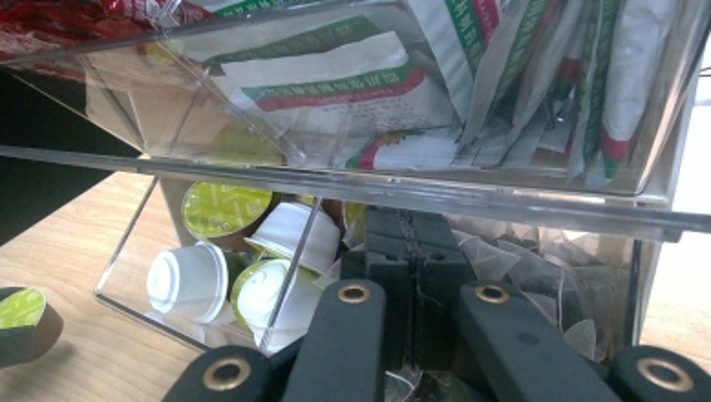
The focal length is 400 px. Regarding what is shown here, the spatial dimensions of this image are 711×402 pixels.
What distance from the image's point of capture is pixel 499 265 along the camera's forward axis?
175 millimetres

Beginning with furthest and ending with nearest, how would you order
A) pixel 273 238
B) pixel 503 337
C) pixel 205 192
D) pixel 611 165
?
pixel 205 192
pixel 273 238
pixel 611 165
pixel 503 337

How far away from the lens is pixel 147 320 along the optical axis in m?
0.21

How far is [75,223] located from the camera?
493 mm

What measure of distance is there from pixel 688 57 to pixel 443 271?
6.5 cm

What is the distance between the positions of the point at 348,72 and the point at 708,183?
1.033ft

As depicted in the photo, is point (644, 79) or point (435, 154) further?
point (435, 154)

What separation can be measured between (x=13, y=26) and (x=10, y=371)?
29.5 cm

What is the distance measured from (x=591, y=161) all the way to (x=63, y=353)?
382 mm

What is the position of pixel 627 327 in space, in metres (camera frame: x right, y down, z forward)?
(0.080, 0.037, 0.113)

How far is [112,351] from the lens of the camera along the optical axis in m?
0.30

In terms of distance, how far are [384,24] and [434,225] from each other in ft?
0.16

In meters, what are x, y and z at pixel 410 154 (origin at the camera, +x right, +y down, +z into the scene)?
(0.021, -0.018, 0.150)

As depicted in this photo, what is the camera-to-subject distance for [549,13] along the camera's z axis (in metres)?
0.09

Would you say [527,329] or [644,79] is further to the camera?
[644,79]

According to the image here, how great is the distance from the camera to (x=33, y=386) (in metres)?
0.29

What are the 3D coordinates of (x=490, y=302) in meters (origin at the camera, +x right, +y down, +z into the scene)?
(0.023, 0.017, 0.068)

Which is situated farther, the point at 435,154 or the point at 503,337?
the point at 435,154

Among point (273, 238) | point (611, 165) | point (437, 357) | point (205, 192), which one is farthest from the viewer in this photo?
point (205, 192)

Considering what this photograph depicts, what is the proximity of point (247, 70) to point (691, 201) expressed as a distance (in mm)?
311

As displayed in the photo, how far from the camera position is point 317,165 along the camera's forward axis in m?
0.18

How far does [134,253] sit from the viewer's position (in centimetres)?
24.5

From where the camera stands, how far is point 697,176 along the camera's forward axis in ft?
0.95
